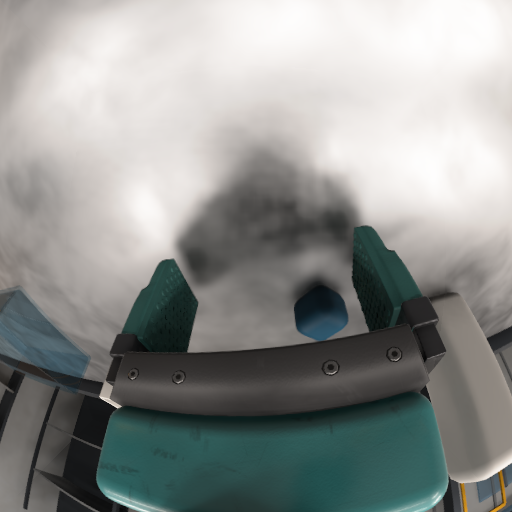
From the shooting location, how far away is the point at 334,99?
3.31 inches

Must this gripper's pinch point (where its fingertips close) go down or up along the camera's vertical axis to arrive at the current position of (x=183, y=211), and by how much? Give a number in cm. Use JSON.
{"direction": "up", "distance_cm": 3.1}

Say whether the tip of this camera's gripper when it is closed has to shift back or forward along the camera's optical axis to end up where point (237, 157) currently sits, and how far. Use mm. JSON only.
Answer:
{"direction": "back", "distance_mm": 28}

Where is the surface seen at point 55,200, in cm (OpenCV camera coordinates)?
(-12.8, -3.5, 11.4)

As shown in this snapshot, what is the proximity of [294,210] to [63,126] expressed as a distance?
0.440ft

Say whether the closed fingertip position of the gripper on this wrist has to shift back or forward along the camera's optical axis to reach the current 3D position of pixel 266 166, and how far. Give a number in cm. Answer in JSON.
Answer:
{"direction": "back", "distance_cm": 2.5}

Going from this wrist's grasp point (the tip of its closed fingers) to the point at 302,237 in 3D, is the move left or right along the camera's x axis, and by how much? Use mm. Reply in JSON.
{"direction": "right", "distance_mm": 19}

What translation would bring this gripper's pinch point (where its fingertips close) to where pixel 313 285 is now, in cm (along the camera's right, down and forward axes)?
(3.1, 1.1, 2.2)

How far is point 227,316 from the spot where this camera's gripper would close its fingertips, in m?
0.064

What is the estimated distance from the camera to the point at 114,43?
0.212ft

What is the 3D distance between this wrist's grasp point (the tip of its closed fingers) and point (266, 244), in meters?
0.014

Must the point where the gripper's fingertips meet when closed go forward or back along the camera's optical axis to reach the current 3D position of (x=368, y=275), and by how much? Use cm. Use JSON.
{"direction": "back", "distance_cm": 3.3}

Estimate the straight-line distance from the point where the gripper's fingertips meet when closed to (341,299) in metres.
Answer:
0.055

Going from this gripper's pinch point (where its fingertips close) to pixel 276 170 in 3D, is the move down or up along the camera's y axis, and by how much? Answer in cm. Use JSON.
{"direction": "up", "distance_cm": 4.7}

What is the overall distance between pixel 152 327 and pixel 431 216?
160 mm

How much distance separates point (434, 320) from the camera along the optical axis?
6.1cm

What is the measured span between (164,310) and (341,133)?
0.115m

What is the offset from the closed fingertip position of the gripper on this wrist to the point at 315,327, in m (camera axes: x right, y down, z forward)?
(0.029, 0.035, 0.005)

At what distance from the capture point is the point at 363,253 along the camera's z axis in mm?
102

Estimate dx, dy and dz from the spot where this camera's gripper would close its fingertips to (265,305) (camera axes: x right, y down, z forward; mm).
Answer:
(1, 27, 35)
